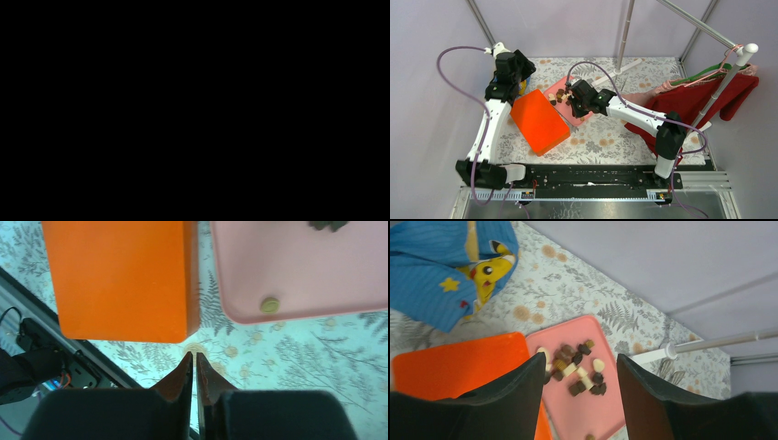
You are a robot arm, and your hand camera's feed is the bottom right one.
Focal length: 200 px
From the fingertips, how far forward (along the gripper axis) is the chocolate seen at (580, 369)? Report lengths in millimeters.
154 mm
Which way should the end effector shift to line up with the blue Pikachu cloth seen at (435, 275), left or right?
Left
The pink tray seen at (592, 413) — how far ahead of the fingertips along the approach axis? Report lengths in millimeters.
78 mm
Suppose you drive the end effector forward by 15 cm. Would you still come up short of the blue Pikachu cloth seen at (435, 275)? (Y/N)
Y
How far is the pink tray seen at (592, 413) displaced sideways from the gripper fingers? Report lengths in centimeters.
Right by 1.9 cm
